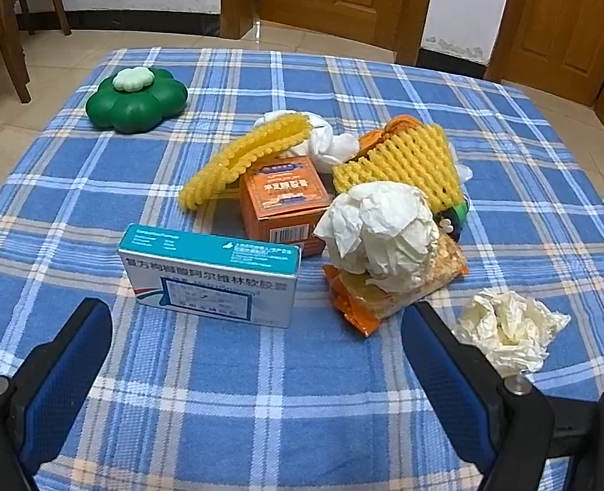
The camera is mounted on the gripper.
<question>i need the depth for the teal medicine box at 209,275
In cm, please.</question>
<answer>18 centimeters from the camera.</answer>
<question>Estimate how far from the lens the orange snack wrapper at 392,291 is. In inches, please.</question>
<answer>Estimated at 8 inches.</answer>
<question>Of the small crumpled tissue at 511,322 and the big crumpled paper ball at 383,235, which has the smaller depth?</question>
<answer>It looks like the big crumpled paper ball is nearer.</answer>
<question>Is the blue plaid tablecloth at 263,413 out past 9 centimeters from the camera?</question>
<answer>Yes.</answer>
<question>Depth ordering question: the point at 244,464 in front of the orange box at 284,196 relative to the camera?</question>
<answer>Yes.</answer>
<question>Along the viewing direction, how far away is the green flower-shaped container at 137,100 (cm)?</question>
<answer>Approximately 30 centimeters.</answer>
